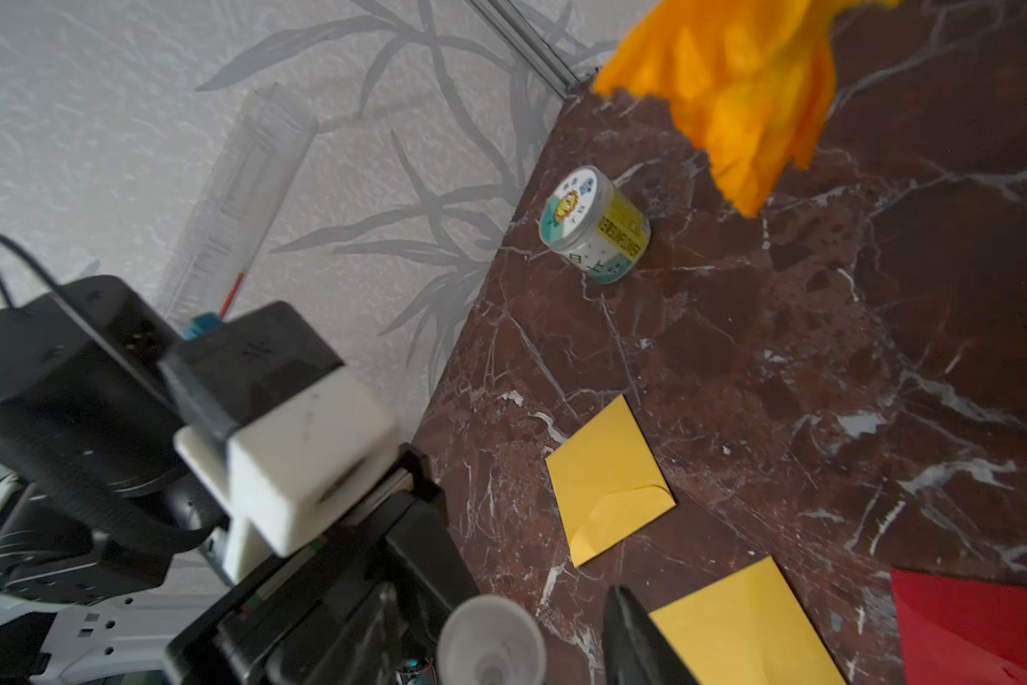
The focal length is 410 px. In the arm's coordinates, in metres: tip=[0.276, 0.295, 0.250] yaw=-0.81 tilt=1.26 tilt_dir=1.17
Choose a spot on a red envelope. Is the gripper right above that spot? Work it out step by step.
Red envelope: at (978, 639)
Going straight down, the gripper lands at: (504, 602)
Offset right in the picture ~ 0.052 m
Offset up in the picture ~ 0.001 m
Picture right, in the arm's axes = (cos(yaw), sin(yaw)) = (cos(-0.81), sin(-0.81)) = (0.689, -0.724)
Picture up, in the arm's axes = (-sin(yaw), cos(yaw)) = (0.724, 0.689)
Move = offset right * picture right + offset up * picture up = 0.052 * (0.689, -0.724) + 0.001 * (0.724, 0.689) = (0.037, -0.037) m
Target = tip + move = (0.276, 0.295) + (0.037, -0.037) = (0.313, 0.258) m
Length of the move = sqrt(0.037**2 + (-0.037)**2) = 0.052 m
Lined up (within 0.02 m)? 0.052 >= 0.02, so no
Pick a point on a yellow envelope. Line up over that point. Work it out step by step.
Yellow envelope: at (609, 484)
Going straight down, the gripper lands at: (504, 602)
Offset right in the picture ~ -0.133 m (measured in the arm's xy plane; from this camera angle, the point appears right of the landing spot)
Offset up in the picture ~ 0.116 m
Picture right, in the arm's axes = (cos(yaw), sin(yaw)) = (cos(-0.81), sin(-0.81)) = (0.689, -0.724)
Picture up, in the arm's axes = (-sin(yaw), cos(yaw)) = (0.724, 0.689)
Move = offset right * picture right + offset up * picture up = -0.133 * (0.689, -0.724) + 0.116 * (0.724, 0.689) = (-0.008, 0.176) m
Target = tip + move = (0.276, 0.295) + (-0.008, 0.176) = (0.268, 0.471) m
Length of the move = sqrt((-0.008)**2 + 0.176**2) = 0.176 m
Lined up before the move (within 0.02 m)? 0.176 >= 0.02, so no
